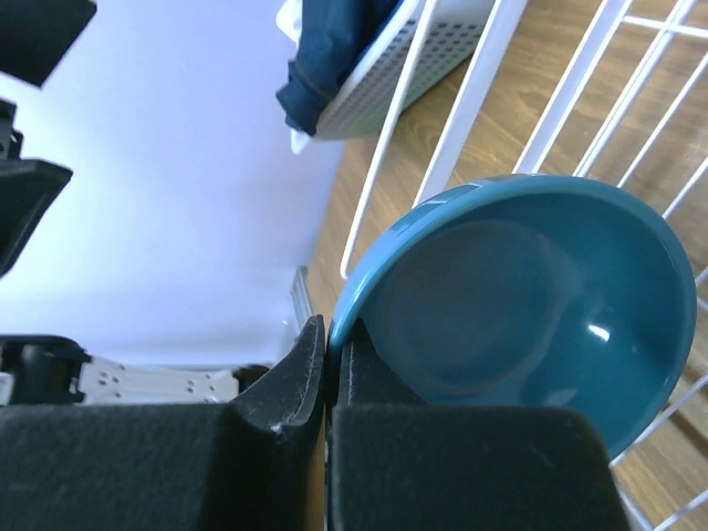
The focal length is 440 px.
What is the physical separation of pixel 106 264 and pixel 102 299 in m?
0.085

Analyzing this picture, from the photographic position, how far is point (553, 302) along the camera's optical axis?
6.60 inches

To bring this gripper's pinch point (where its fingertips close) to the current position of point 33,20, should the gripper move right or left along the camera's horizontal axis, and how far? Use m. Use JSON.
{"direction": "left", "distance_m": 0.142}

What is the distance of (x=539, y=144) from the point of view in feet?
0.772

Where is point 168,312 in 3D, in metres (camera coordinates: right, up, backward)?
(-0.385, -0.091, -0.884)

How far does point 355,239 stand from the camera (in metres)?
0.237

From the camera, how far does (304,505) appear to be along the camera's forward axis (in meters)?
0.065

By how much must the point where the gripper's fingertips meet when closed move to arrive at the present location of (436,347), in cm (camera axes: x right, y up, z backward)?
(3.7, -1.2, -2.1)

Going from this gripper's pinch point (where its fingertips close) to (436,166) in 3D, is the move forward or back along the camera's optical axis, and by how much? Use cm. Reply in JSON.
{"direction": "forward", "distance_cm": 7.8}

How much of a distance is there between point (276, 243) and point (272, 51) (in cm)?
34.6

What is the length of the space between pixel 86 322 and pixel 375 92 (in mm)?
753

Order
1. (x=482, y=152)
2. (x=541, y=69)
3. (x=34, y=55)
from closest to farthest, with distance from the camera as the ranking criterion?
(x=34, y=55) < (x=541, y=69) < (x=482, y=152)

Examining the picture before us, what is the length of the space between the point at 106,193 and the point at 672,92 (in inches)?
29.40

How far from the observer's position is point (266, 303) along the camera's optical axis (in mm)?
934

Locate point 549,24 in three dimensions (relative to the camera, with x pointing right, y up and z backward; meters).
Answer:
(0.138, 0.175, -0.308)

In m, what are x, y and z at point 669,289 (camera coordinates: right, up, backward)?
(0.098, -0.007, -0.135)

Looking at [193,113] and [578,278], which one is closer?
[578,278]

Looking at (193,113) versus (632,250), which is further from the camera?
(193,113)

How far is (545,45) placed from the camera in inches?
12.16

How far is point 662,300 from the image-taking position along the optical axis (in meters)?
0.139

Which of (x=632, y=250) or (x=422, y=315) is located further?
(x=422, y=315)

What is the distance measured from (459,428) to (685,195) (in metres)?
0.239

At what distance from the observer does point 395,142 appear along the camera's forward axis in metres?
0.527

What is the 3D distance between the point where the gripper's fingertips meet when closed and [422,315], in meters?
0.034

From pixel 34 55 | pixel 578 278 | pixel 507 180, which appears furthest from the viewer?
pixel 34 55

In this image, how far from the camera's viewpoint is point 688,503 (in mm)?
201

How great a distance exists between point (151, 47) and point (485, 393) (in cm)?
64.1
